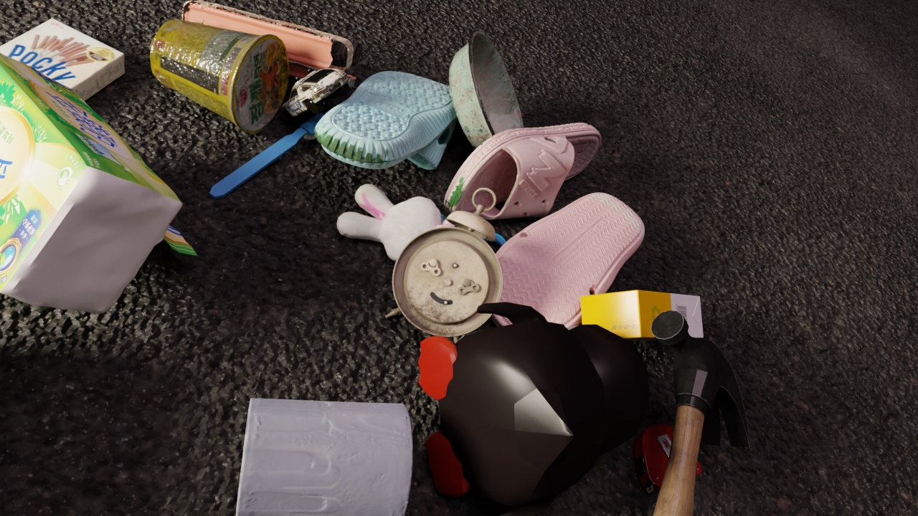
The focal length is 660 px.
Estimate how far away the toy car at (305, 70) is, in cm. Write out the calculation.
Edge pixels: (289, 74), (363, 78)
Real size ≈ 8.3 cm
Size in pixels = √((363 − 289)² + (78 − 74)²) = 74 px
Distance from the camera = focal length × real size ÷ size in pixels = 660 × 8.3 ÷ 74 = 74.0 cm
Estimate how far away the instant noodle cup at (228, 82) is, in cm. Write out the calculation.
Edge pixels: (159, 28), (283, 99)
Real size ≈ 14.4 cm
Size in pixels = √((283 − 159)² + (99 − 28)²) = 143 px
Distance from the camera = focal length × real size ÷ size in pixels = 660 × 14.4 ÷ 143 = 66.5 cm
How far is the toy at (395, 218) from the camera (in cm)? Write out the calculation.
Edge pixels: (359, 187), (438, 226)
Real size ≈ 8.6 cm
Size in pixels = √((438 − 359)² + (226 − 187)²) = 88 px
Distance from the camera = focal length × real size ÷ size in pixels = 660 × 8.6 ÷ 88 = 64.5 cm
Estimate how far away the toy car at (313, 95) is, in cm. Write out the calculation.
Edge pixels: (338, 68), (292, 116)
Real size ≈ 6.8 cm
Size in pixels = √((338 − 292)² + (116 − 68)²) = 66 px
Distance from the camera = focal length × real size ÷ size in pixels = 660 × 6.8 ÷ 66 = 68.0 cm
